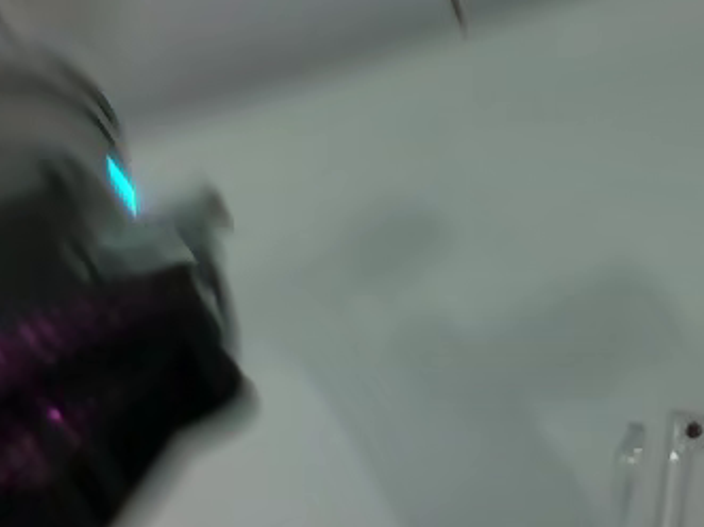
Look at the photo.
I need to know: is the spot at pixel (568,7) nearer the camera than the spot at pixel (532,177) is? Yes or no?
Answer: No
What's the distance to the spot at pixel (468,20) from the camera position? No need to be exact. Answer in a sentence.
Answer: The spot at pixel (468,20) sits about 737 millimeters away.
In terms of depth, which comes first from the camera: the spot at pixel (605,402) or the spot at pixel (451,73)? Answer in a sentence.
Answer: It looks like the spot at pixel (605,402) is nearer.
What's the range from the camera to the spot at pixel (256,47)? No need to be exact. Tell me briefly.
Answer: Roughly 741 millimeters.
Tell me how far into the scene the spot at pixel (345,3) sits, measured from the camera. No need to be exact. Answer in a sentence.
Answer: I'd estimate 724 millimeters.
